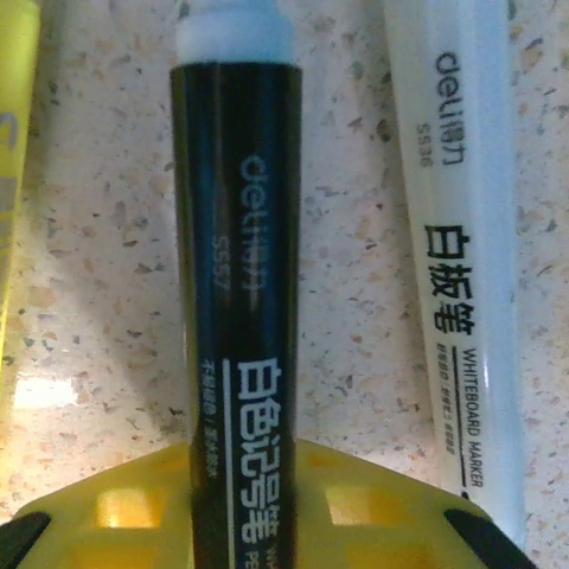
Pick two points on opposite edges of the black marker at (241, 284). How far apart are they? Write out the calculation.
True size: about 1.4 cm
Opposite edges: (180, 284), (296, 284)
Apparent size = 296 - 180 = 116 px
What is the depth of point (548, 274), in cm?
8.7
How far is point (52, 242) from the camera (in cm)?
7.4
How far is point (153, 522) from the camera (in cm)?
7.2
